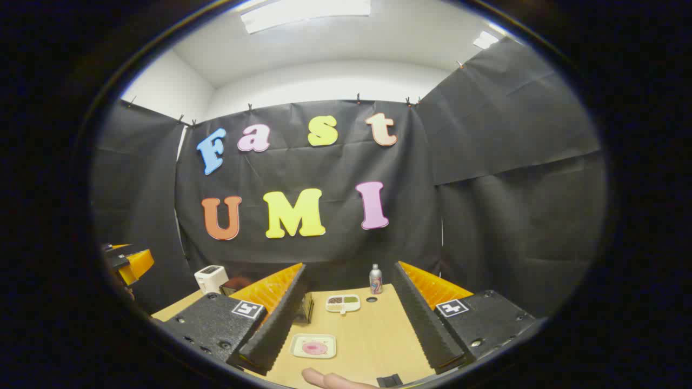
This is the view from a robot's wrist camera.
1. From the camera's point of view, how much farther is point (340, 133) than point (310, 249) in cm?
22.9 cm
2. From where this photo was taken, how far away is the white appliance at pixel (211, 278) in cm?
63.7 cm
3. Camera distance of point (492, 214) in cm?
71.7 cm
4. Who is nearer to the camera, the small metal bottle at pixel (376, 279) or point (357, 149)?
The small metal bottle at pixel (376, 279)
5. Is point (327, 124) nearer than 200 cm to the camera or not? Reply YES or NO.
YES
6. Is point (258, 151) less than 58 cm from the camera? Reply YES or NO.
NO
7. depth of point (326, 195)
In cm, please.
107.0 cm
